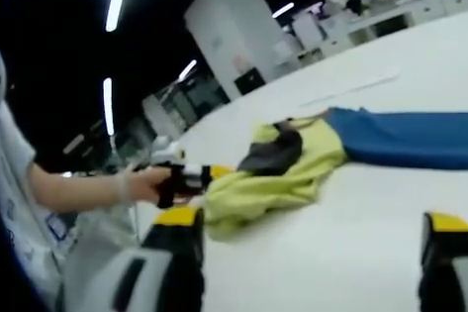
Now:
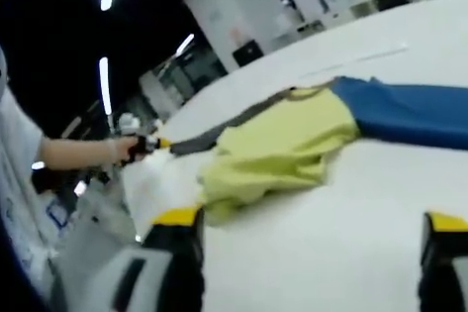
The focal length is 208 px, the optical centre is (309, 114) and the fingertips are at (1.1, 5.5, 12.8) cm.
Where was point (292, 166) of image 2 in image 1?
[288, 187]
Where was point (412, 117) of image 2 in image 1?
[395, 142]
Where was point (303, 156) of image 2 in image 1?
[298, 179]
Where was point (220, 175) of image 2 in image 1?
[225, 193]
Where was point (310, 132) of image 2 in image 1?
[305, 157]
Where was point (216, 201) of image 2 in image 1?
[221, 218]
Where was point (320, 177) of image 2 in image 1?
[312, 197]
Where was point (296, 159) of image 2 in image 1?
[292, 182]
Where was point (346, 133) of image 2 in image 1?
[336, 158]
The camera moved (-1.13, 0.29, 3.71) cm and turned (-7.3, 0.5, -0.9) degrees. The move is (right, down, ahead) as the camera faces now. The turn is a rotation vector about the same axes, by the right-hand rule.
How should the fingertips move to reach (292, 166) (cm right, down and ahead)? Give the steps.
Match in image 1: (288, 187)
Lens distortion: small
Without the rotation = (288, 187) rotated by (7.3, -0.5, 0.9) degrees = (286, 158)
Shift in y = 158 - 166 = -8 px, too small to triangulate
Estimated depth ≈ 23.9 cm
Right of the camera ≈ -2.0 cm
Down from the camera ≈ 6.2 cm
From the fingertips = (right, down, depth) - fingertips = (-2.0, 6.2, 23.9) - (1.1, 5.5, 12.8) = (-3.1, 0.7, 11.1) cm
Would closing now pinch that exact spot? no
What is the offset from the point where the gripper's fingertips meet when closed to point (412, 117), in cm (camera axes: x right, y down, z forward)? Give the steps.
Match in image 1: (395, 142)
Lens distortion: too large to triangulate
Estimated depth ≈ 22.7 cm
Right of the camera ≈ 12.2 cm
Down from the camera ≈ 0.4 cm
From the fingertips = (right, down, depth) - fingertips = (12.2, 0.4, 22.7) - (1.1, 5.5, 12.8) = (11.1, -5.1, 9.9) cm
Would closing now pinch that exact spot? no
